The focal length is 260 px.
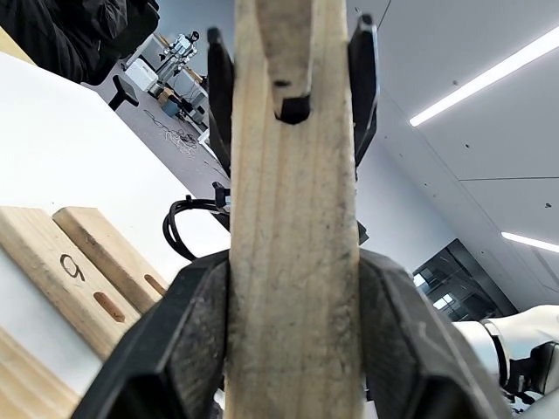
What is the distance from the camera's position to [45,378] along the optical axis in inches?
6.31

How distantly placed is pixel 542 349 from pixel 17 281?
45.7 cm

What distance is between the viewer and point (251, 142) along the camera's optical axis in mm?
85

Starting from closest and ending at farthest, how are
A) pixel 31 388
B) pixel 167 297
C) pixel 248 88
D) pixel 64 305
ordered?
pixel 167 297 → pixel 248 88 → pixel 31 388 → pixel 64 305

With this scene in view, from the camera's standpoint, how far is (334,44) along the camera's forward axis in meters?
0.087

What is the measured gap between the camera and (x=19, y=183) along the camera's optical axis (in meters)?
0.258

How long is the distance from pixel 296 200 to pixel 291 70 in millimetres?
36

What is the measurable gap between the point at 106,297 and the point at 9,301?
0.205ft

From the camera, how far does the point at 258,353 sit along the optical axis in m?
0.075

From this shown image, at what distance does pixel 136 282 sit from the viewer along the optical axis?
25.7 centimetres

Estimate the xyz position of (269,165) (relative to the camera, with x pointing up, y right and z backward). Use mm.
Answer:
(20, -6, -83)

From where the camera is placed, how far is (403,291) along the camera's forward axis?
6.4cm

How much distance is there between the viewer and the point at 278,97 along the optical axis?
0.258 feet

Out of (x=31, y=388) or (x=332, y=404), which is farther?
(x=31, y=388)

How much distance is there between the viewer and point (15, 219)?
0.692 ft

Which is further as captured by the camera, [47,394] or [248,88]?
[47,394]

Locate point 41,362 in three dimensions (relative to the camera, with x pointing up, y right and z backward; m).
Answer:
(-0.087, -0.162, -0.171)

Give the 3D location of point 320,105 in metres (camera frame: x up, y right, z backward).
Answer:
(0.040, 0.010, -0.084)

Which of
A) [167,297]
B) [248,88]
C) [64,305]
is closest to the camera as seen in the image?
[167,297]

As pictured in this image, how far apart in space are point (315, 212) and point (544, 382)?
32.4 centimetres

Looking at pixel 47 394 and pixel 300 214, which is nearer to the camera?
pixel 300 214

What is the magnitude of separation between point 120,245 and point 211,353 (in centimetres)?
25.8
